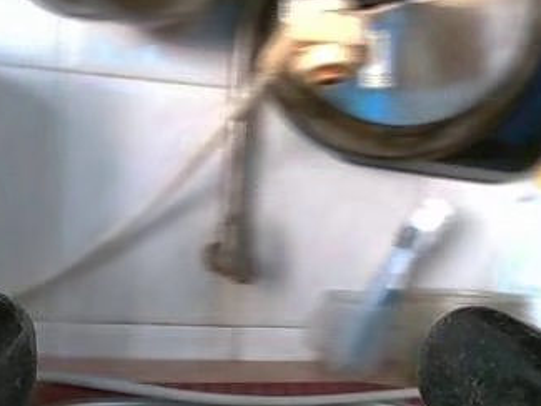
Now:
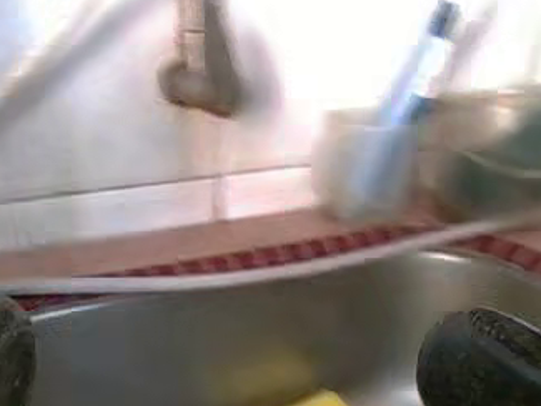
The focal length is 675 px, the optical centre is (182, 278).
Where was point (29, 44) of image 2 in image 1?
[115, 220]
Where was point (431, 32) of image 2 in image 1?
[398, 244]
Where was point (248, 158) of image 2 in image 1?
[261, 317]
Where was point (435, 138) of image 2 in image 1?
[402, 321]
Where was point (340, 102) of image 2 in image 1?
[335, 285]
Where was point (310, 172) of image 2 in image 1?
[308, 333]
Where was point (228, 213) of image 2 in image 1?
[242, 356]
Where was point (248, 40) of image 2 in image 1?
[270, 234]
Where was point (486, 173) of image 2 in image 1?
hidden
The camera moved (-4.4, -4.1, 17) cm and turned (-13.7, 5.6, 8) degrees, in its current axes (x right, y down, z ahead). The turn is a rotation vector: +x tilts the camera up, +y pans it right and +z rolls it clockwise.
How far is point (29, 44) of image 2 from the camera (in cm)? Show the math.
In image 1: (115, 220)
Lens distortion: small
Without the rotation = (115, 220) rotated by (13.7, -5.6, -8) degrees = (23, 64)
Shift in y = 64 - 44 = 20 px
Pixels from centre = 64 - 278 = -214 px
Depth = (focal length · move down - pixels from centre · move ahead) / shift = (675 · (-4.1) - (-214) · 17) / 20 = (-2767.5 - (-3638)) / 20 = 870.5 / 20 = 43.5 cm
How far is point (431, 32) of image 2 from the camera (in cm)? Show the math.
In image 1: (398, 244)
Lens distortion: small
Without the rotation = (398, 244) rotated by (13.7, -5.6, -8) degrees = (317, 54)
Shift in x = 317 - 431 = -114 px
Pixels from centre = 317 - 182 = 135 px
Depth = (focal length · move right - pixels from centre · move ahead) / shift = (675 · (-4.4) - 135 · 17) / (-114) = (-2970 - 2295) / (-114) = -5265 / (-114) = 46.2 cm
